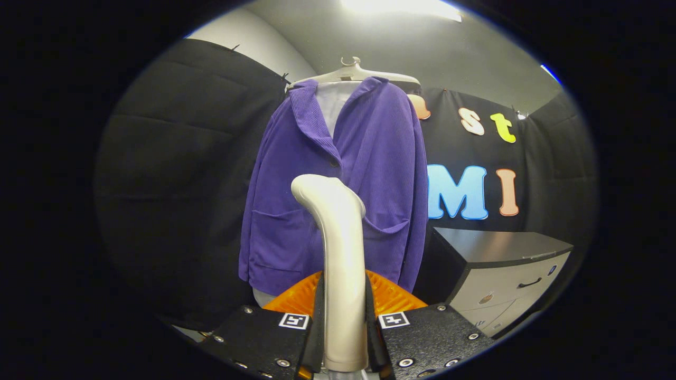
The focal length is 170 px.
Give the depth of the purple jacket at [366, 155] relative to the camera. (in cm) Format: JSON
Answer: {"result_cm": 29.1}
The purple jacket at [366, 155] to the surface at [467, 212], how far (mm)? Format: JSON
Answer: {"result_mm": 705}
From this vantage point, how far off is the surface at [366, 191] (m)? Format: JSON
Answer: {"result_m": 0.286}
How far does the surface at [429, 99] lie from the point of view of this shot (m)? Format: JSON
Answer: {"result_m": 0.832}
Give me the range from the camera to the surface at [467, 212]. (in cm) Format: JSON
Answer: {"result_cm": 67.9}
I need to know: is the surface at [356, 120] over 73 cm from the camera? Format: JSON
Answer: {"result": false}
